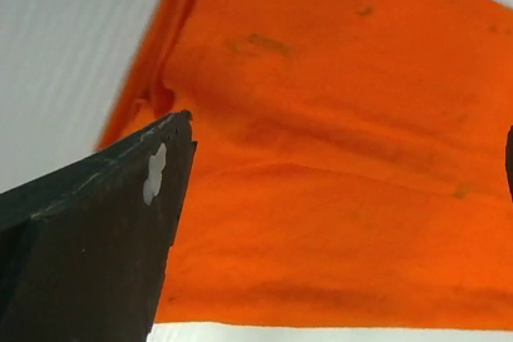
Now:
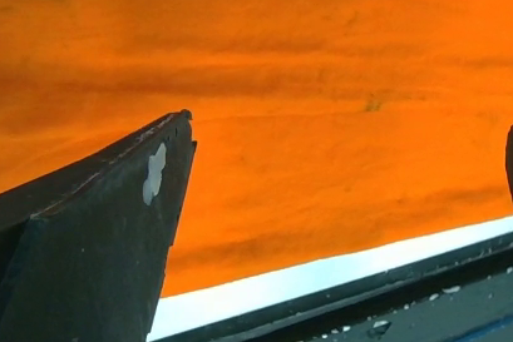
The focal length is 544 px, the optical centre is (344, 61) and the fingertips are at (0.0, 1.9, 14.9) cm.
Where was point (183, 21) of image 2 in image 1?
[352, 91]
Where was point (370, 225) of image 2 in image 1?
[429, 304]
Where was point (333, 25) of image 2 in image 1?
[447, 120]
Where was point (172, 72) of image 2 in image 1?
[334, 127]
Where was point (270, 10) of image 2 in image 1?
[410, 98]
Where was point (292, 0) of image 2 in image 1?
[426, 94]
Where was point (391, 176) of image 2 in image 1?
[456, 262]
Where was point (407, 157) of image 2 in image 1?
[472, 248]
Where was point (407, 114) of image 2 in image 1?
[481, 208]
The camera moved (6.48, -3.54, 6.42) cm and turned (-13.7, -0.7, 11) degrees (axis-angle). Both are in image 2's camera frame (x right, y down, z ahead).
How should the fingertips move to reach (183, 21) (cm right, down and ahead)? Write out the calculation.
Match in image 1: (352, 91)
Lens distortion: small
Corrected for the turn = (352, 91) rotated by (13.7, 0.7, -11) degrees = (352, -42)
Disparity in x = 352 - 183 = 169 px
Pixels from centre = 352 - 344 = 8 px
Depth = (focal length * move right - pixels from centre * move ahead) / disparity = (544 * 6.48 - 8 * 6.42) / 169 = (3525.12 - 51.36) / 169 = 3473.76 / 169 = 20.6 cm
Right of the camera = (x - centre x) * depth / focal length = (183 - 344) * 20.6 / 544 = -6.1 cm
Down from the camera = (y - centre y) * depth / focal length = (21 - 61) * 20.6 / 544 = -1.5 cm
Offset = (right, down, depth) - fingertips = (-6.1, -1.5, 20.6) - (0.0, 1.9, 14.9) = (-6.1, -3.4, 5.7) cm
Would closing now pinch that exact spot? no
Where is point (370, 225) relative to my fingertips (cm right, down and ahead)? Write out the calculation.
Match in image 1: (429, 304)
Lens distortion: small
Corrected for the turn = (429, 304) rotated by (13.7, 0.7, -11) degrees = (460, 142)
Disparity in x = 460 - 370 = 90 px
Pixels from centre = 460 - 344 = 116 px
Depth = (focal length * move right - pixels from centre * move ahead) / disparity = (544 * 6.48 - 116 * 6.42) / 90 = (3525.12 - 744.72) / 90 = 2780.4 / 90 = 30.9 cm
Right of the camera = (x - centre x) * depth / focal length = (370 - 344) * 30.9 / 544 = 1.5 cm
Down from the camera = (y - centre y) * depth / focal length = (225 - 61) * 30.9 / 544 = 9.3 cm
Offset = (right, down, depth) - fingertips = (1.5, 9.3, 30.9) - (0.0, 1.9, 14.9) = (1.5, 7.4, 16.0) cm
Would closing now pinch that exact spot? no
